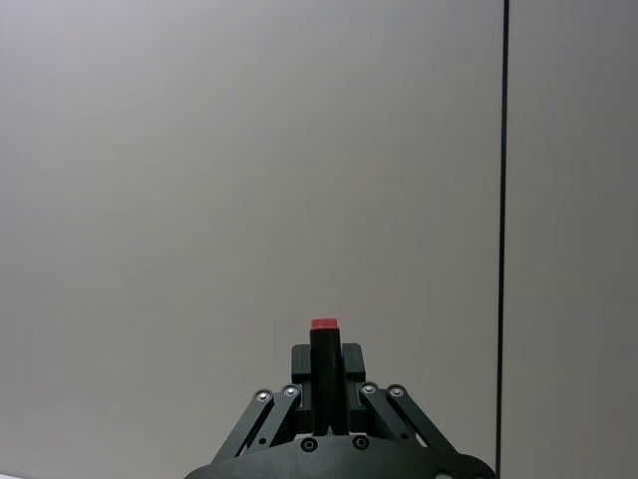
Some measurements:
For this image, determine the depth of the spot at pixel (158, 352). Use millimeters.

444 millimeters

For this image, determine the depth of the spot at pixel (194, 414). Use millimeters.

437 millimeters

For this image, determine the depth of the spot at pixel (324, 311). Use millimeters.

384 millimeters

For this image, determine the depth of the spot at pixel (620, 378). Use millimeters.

314 millimeters

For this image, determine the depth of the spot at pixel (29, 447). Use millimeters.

508 millimeters

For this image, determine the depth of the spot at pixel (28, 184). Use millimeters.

474 millimeters

